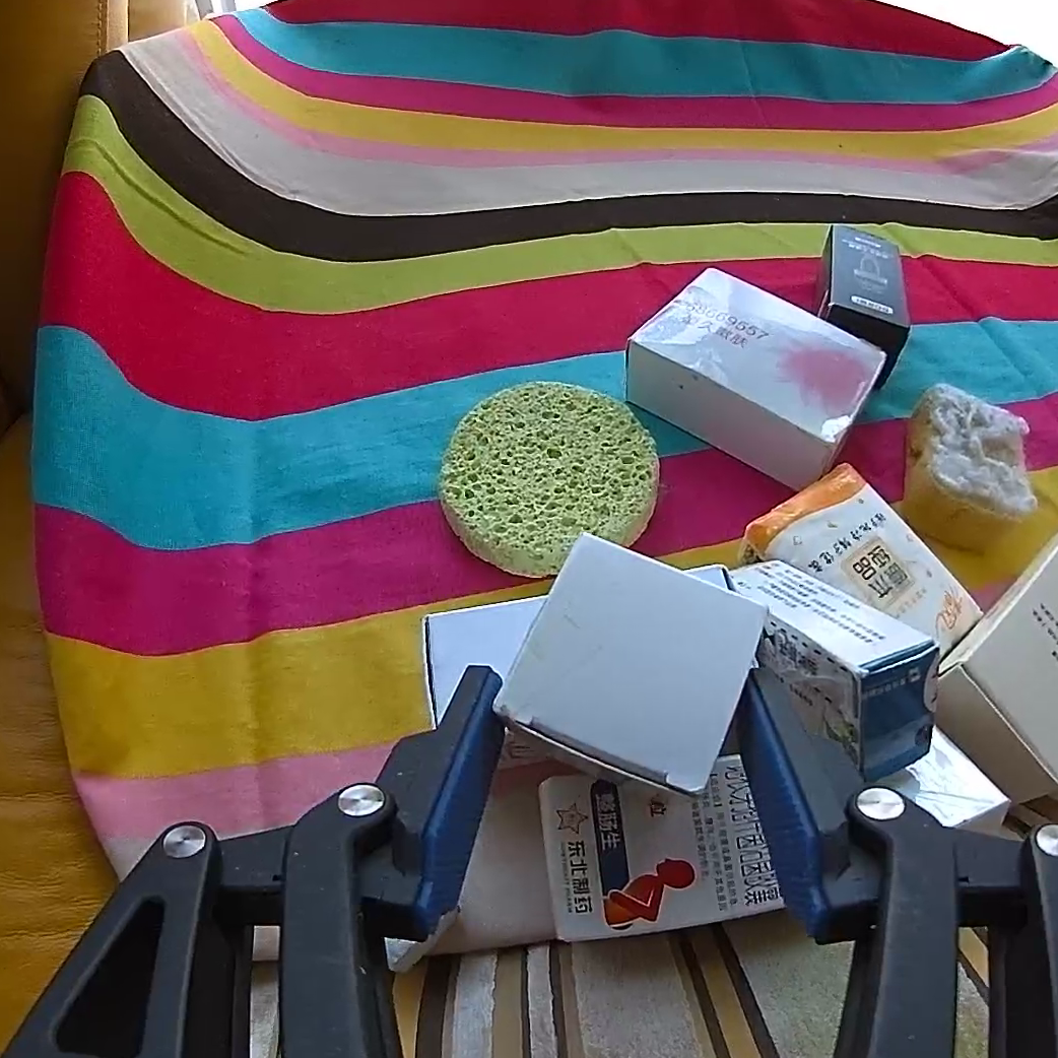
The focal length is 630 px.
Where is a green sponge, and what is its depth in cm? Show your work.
Position in the image: (549, 477)
Edges: (444, 516), (651, 433)
Apparent span = sqrt((651 - 444)**2 + (516 - 433)**2) = 223 px
Physical span ~ 8.0 cm
Distance from the camera = focal length * physical span / apparent span = 630 * 8.0 / 223 = 22.6 cm
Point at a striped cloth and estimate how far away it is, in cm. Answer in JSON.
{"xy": [324, 223], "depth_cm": 30.5}
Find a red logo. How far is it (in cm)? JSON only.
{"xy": [638, 895], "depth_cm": 12.2}
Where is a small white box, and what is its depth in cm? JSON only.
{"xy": [629, 670], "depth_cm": 10.6}
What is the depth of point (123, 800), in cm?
14.3
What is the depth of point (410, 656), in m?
0.19
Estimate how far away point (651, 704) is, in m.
0.10
